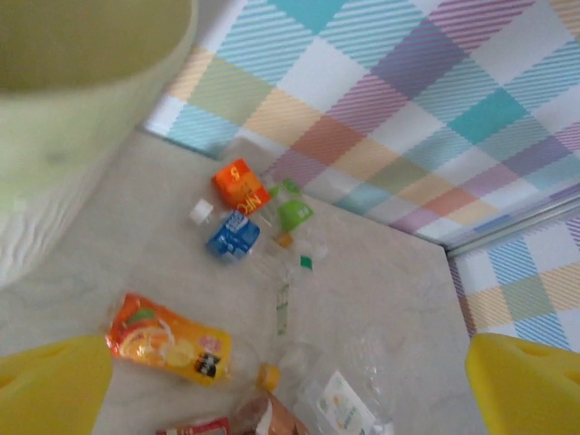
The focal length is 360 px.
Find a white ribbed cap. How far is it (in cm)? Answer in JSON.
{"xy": [202, 210], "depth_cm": 46.4}
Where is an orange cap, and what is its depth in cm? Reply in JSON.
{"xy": [268, 378], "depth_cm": 41.5}
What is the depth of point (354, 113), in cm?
52.2
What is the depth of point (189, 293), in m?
0.45
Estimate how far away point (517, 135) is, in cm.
58.4
